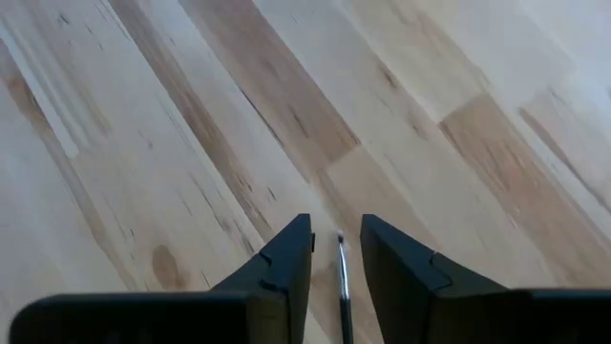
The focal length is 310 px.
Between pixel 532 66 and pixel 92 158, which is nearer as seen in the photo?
pixel 532 66

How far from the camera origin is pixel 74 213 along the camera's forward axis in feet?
0.719

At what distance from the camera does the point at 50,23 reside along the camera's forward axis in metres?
0.242

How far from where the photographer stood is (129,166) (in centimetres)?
21.8

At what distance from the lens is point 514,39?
196mm

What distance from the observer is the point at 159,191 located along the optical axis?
0.213 meters

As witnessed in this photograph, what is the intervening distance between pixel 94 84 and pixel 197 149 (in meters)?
0.099

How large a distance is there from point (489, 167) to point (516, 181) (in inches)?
0.69

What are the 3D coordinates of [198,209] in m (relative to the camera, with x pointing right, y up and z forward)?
(-0.076, -0.024, 0.208)

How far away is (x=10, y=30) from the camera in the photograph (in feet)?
0.805

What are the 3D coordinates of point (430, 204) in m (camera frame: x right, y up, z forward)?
(0.072, -0.019, 0.190)

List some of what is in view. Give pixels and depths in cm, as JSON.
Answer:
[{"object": "thin stick", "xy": [343, 288], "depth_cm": 19.0}]

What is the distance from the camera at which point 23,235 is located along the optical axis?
8.74 inches

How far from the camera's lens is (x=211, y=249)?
0.203 meters

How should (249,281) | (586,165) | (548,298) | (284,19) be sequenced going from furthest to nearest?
(284,19) > (586,165) > (249,281) > (548,298)

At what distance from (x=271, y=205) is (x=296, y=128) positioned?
53mm

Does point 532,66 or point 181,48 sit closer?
point 532,66

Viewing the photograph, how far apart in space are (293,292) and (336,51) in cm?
18.2
